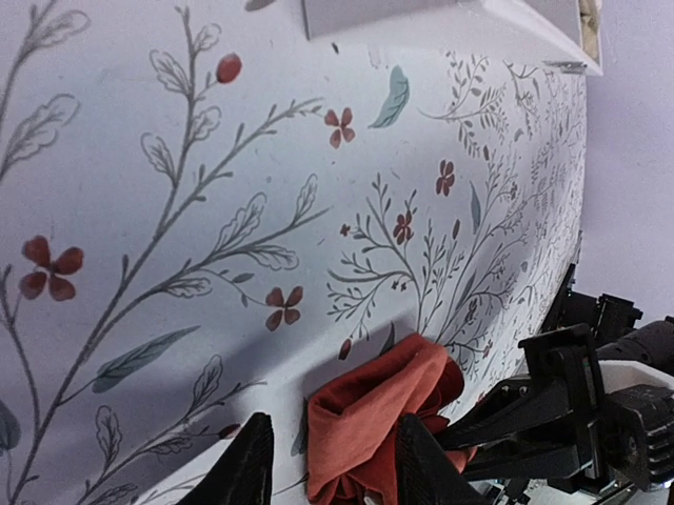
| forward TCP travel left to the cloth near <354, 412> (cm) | 1.6 |
